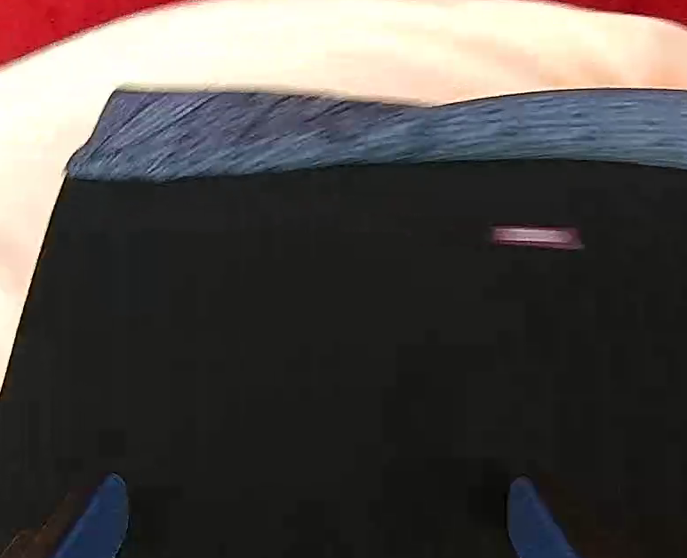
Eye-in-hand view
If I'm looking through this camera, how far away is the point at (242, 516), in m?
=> It's 0.117 m away.
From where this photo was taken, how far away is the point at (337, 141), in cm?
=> It's about 15.3 cm away.
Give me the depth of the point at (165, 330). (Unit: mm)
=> About 138 mm from the camera.
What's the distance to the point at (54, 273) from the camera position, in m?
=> Estimated at 0.151 m.
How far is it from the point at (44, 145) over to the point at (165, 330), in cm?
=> About 12.3 cm apart.
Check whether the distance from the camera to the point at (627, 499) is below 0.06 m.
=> No
